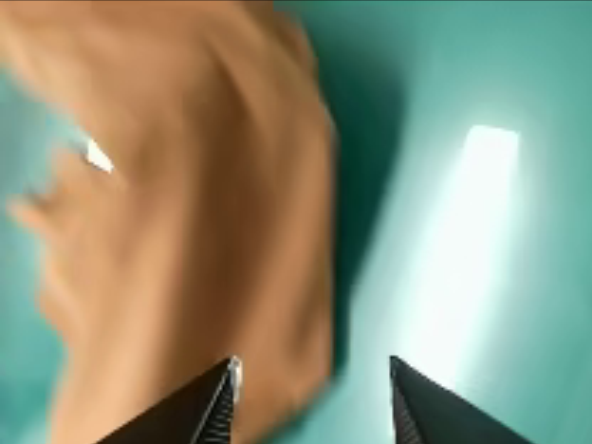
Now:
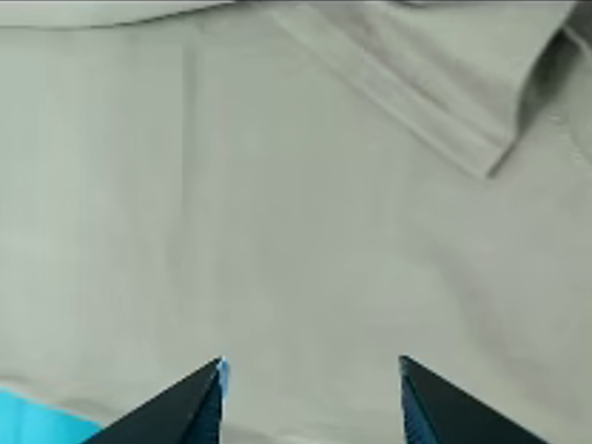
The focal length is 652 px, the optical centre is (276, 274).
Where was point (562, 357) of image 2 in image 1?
out of view
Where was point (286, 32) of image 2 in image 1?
out of view
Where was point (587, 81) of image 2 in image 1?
out of view
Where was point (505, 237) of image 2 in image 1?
out of view
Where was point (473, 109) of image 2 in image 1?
out of view
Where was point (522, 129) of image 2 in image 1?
out of view
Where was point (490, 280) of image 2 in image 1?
out of view
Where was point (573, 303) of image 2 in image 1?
out of view
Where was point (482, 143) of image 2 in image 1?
out of view
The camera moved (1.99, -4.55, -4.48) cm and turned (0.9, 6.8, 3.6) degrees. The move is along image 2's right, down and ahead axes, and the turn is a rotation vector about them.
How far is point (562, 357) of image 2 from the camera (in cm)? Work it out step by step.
Same point in image 1: out of view, so can't triangulate
Depth ≈ 32.6 cm
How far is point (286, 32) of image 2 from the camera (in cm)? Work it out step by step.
Same point in image 1: out of view, so can't triangulate
Depth ≈ 37.3 cm
